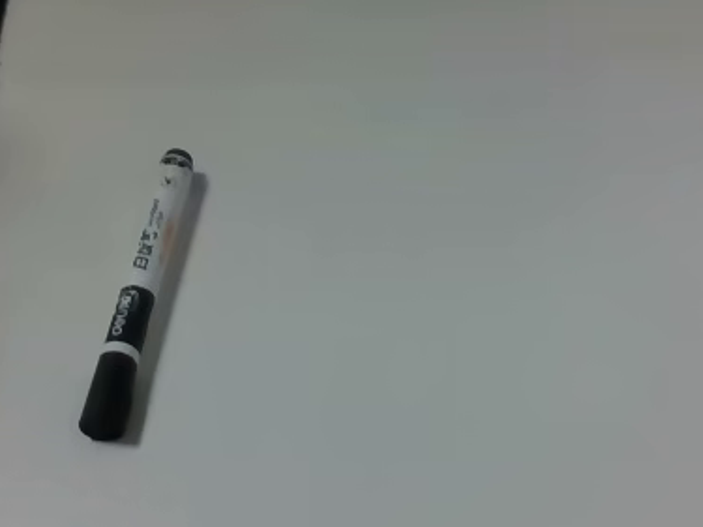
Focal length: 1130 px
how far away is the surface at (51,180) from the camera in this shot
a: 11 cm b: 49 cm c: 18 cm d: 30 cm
b

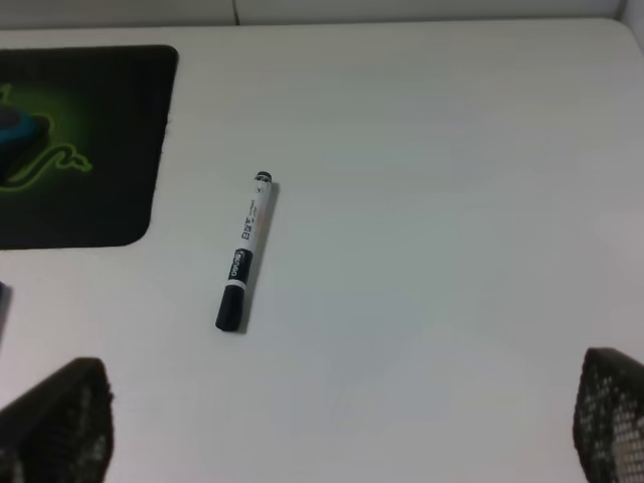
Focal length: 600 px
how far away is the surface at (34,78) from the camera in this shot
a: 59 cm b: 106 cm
a

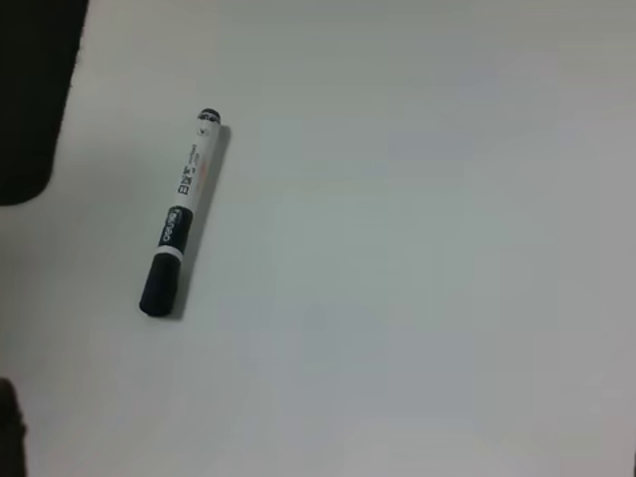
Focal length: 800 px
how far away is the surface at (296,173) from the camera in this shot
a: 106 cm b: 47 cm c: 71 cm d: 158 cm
b

